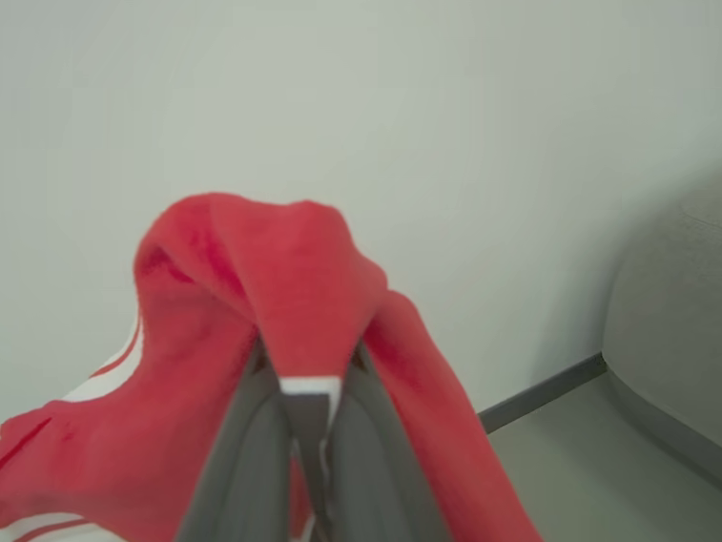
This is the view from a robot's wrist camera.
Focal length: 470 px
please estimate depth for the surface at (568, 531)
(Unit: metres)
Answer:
0.532
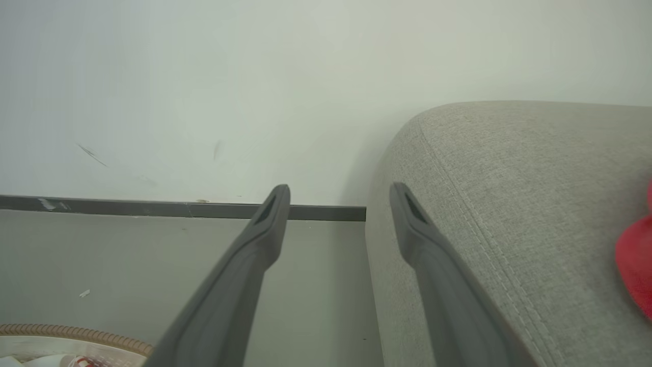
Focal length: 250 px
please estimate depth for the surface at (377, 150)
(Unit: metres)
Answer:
0.389
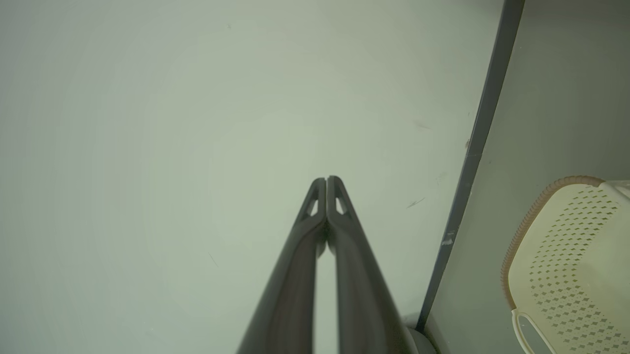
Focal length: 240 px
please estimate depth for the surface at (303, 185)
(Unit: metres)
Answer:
0.520
